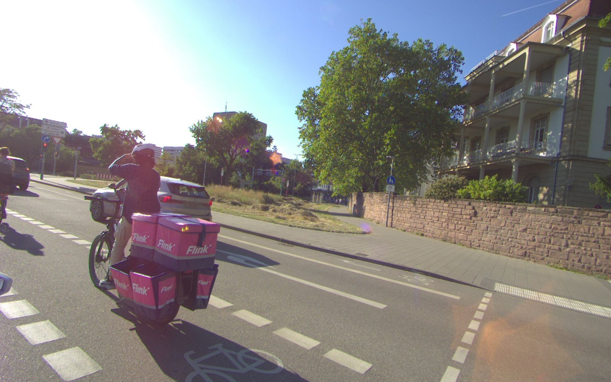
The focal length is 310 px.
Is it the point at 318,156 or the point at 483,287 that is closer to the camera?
the point at 483,287

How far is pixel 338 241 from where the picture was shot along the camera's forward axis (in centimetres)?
1207

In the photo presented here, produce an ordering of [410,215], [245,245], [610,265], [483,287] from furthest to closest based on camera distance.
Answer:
1. [410,215]
2. [610,265]
3. [245,245]
4. [483,287]

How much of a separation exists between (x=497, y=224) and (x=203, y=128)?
119ft

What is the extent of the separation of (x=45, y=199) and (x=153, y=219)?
15.2 meters

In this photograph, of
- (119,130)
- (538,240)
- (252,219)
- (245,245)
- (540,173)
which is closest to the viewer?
(245,245)

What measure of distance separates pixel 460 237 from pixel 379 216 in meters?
8.16

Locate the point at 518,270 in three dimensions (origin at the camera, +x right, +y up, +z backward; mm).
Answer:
(7185, -2299, -10650)

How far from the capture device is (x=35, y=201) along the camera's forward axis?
13210mm

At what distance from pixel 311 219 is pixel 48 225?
1193cm

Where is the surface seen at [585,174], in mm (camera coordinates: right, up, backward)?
(19544, 1680, -22073)

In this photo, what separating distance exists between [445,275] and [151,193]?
747cm

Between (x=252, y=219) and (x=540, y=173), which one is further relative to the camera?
(x=540, y=173)

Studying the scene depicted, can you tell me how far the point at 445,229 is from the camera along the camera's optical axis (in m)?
16.6

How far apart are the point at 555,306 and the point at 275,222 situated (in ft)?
35.7

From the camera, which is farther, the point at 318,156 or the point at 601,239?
the point at 318,156

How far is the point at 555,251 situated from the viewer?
12.1m

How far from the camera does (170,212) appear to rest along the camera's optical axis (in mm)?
3604

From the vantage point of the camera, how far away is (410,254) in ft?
35.7

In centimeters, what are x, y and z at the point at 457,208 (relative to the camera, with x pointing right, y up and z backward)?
(761, -45, -1593)

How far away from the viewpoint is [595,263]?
11158 mm

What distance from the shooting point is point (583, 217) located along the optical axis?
453 inches

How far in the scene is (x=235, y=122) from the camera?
40.5m
